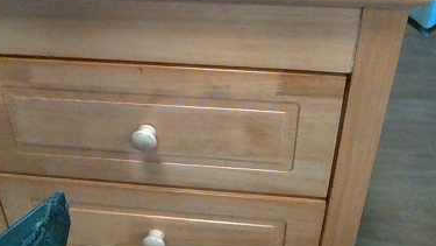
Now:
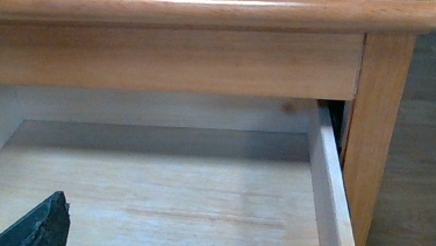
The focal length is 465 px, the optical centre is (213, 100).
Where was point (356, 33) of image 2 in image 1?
[353, 7]
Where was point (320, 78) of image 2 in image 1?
[319, 51]
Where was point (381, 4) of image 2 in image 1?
out of view
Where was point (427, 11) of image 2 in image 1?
out of view
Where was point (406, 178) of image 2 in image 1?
[403, 171]
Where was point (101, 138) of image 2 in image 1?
hidden
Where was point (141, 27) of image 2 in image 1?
out of view
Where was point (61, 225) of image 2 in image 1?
on the gripper
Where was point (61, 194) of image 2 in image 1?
on the gripper
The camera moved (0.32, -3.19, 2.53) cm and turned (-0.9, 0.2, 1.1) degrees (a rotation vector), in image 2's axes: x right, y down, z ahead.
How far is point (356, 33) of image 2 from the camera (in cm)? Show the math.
Match in image 1: (353, 7)
Lens distortion: small
With the camera's turn undone = (353, 7) rotated by (0.9, -0.2, -1.1) degrees = (350, -3)
Disparity in y = -3 - 33 = -36 px
Pixels from centre = -3 - 100 = -103 px
Depth = (focal length * move down - pixels from centre * move ahead) / disparity = (465 * (-3.19) - (-103) * 2.53) / (-36) = (-1483.35 - (-260.59)) / (-36) = -1222.76 / (-36) = 34.0 cm
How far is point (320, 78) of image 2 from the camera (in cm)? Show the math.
Match in image 1: (319, 51)
Lens distortion: small
With the camera's turn undone = (319, 51) rotated by (0.9, -0.2, -1.1) degrees = (316, 42)
Disparity in y = 42 - 78 = -36 px
Pixels from centre = 42 - 100 = -58 px
Depth = (focal length * move down - pixels from centre * move ahead) / disparity = (465 * (-3.19) - (-58) * 2.53) / (-36) = (-1483.35 - (-146.74)) / (-36) = -1336.61 / (-36) = 37.1 cm
